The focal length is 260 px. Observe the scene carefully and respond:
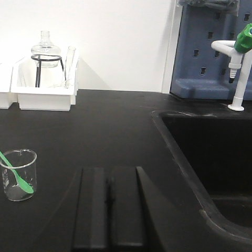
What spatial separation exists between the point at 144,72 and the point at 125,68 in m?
0.07

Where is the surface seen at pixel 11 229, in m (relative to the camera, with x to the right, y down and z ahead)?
(-0.141, 0.128, 0.316)

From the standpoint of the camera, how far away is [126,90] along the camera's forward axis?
0.89m

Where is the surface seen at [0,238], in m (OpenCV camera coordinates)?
(-0.148, 0.134, 0.303)

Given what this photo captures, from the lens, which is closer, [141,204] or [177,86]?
[141,204]

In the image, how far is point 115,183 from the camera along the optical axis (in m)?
0.10

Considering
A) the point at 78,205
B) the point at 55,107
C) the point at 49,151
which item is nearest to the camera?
the point at 78,205

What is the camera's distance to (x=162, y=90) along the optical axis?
89.7 centimetres

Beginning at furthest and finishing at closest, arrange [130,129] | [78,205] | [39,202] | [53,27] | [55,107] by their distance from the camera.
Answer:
1. [53,27]
2. [55,107]
3. [130,129]
4. [39,202]
5. [78,205]

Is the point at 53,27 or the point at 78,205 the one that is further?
the point at 53,27

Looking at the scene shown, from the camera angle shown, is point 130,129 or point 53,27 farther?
point 53,27

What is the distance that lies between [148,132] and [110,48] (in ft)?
1.20

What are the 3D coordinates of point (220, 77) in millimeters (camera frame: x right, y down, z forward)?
(310, -161, 880)

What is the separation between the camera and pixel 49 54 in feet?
2.16

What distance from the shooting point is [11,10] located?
2.458ft

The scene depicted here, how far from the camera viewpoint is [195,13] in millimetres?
783

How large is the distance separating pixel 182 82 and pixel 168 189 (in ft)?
1.66

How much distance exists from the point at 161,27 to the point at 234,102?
323 mm

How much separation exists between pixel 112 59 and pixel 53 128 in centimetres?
36.8

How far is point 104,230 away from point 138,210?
17mm

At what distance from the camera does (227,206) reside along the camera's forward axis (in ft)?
2.66

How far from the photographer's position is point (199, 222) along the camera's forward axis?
357 millimetres

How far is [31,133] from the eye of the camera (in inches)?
21.54
